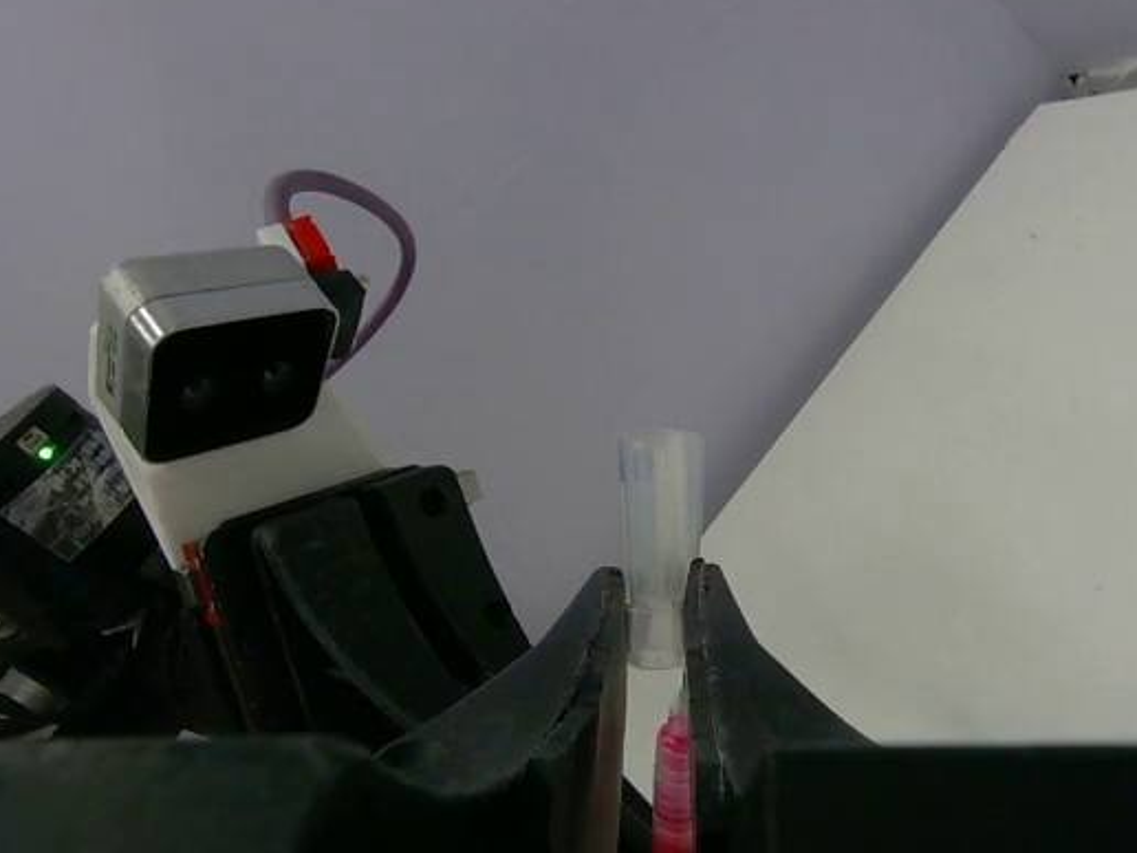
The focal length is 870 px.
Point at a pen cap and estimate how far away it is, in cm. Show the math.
Pixel: (659, 466)
Edges: (661, 430), (661, 666)
Span in the image = 666 − 430 = 236 px
True span ≈ 3.9 cm
Depth = focal length × true span / span in the image = 870 × 3.9 / 236 = 14.4 cm
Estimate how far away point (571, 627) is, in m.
0.113
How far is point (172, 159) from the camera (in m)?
0.604
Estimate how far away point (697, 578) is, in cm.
13.7
